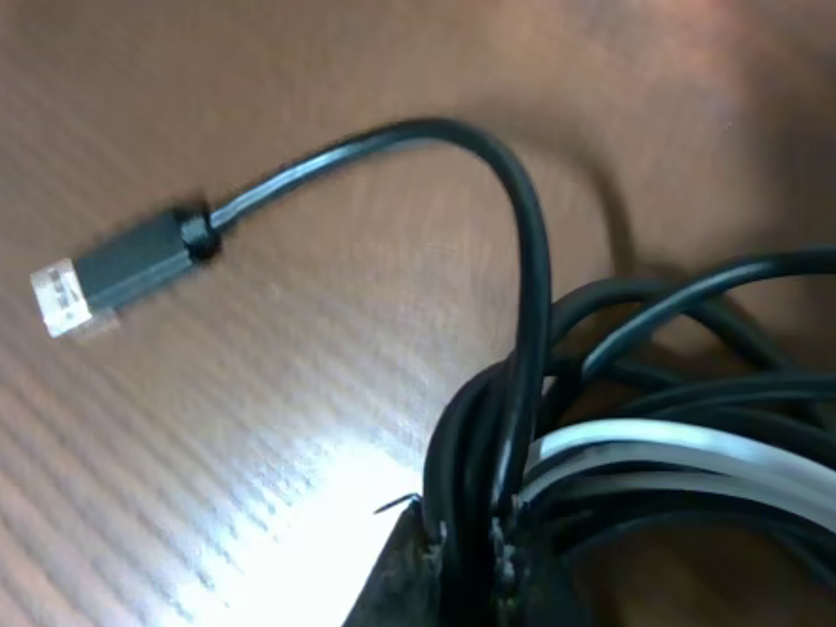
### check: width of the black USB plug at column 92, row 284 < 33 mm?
Yes

